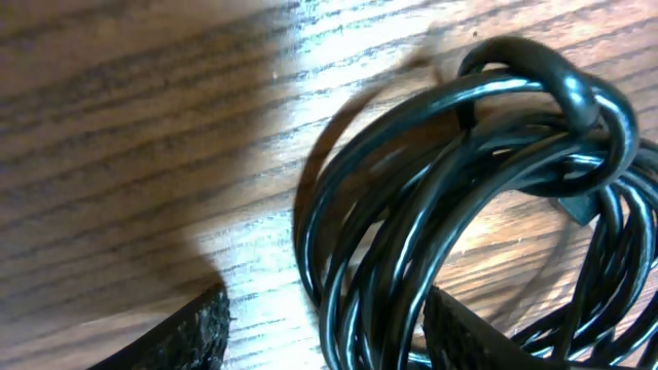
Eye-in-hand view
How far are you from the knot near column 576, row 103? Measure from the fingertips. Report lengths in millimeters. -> 76 mm
